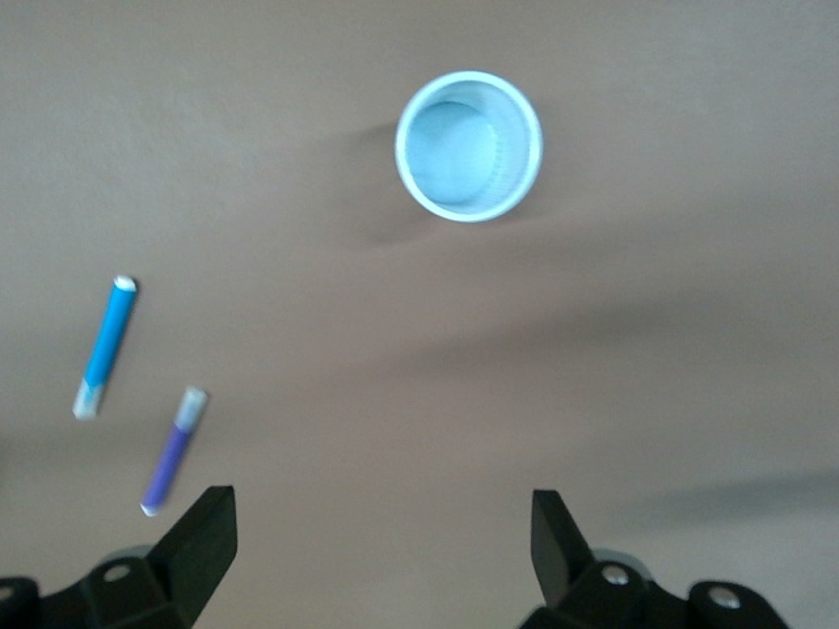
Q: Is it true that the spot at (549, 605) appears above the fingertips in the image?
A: no
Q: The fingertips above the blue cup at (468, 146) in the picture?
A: no
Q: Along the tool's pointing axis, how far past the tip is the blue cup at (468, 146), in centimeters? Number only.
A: 25.9
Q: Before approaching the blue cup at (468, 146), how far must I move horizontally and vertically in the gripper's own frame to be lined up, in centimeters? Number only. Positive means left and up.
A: (-5.0, 16.6)
